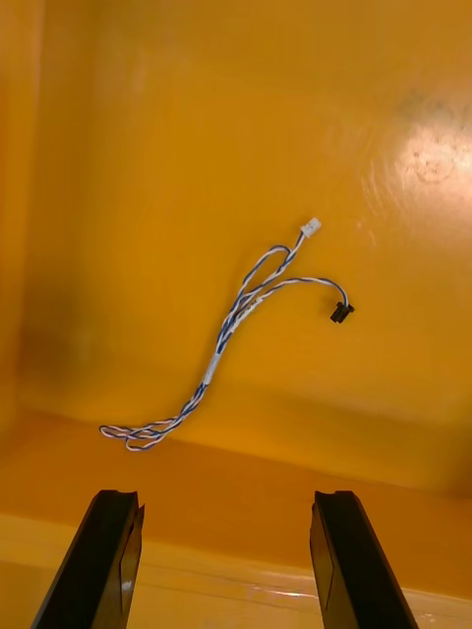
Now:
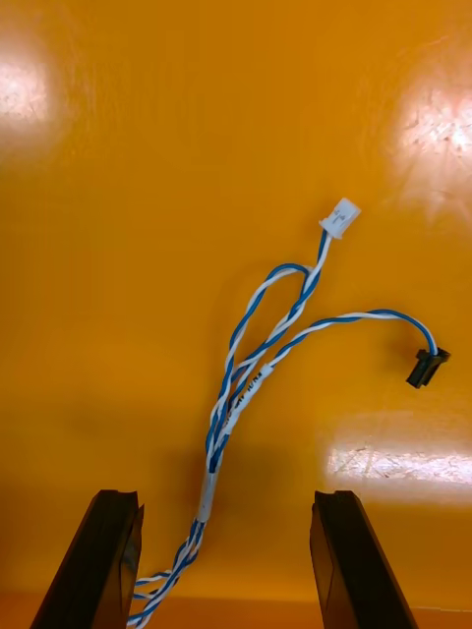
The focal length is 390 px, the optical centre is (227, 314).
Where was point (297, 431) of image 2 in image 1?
[268, 339]
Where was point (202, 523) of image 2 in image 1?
[205, 385]
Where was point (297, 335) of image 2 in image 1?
[278, 284]
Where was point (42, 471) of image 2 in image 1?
[118, 340]
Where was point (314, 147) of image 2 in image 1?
[304, 189]
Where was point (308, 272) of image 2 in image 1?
[289, 251]
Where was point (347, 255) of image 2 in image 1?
[311, 246]
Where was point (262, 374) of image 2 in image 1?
[256, 302]
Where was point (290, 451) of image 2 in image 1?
[262, 351]
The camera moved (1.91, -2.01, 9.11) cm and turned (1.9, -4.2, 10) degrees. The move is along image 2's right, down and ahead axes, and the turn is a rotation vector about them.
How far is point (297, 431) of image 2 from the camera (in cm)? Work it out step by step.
Same point in image 1: (268, 339)
Lens distortion: small
Corrected for the turn = (268, 339) rotated by (-1.9, 4.2, -10) degrees = (302, 342)
Shift in y = 342 - 431 = -89 px
Pixels from centre = 342 - 314 = 28 px
Depth = (focal length · move down - pixels from centre · move ahead) / shift = (390 · (-2.01) - 28 · 9.11) / (-89) = (-783.9 - 255.08) / (-89) = -1038.98 / (-89) = 11.7 cm
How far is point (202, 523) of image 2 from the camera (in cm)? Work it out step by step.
Same point in image 1: (205, 385)
Lens distortion: small
Corrected for the turn = (205, 385) rotated by (-1.9, 4.2, -10) degrees = (247, 399)
Shift in y = 399 - 523 = -124 px
Pixels from centre = 399 - 314 = 85 px
Depth = (focal length · move down - pixels from centre · move ahead) / shift = (390 · (-2.01) - 85 · 9.11) / (-124) = (-783.9 - 774.35) / (-124) = -1558.25 / (-124) = 12.6 cm
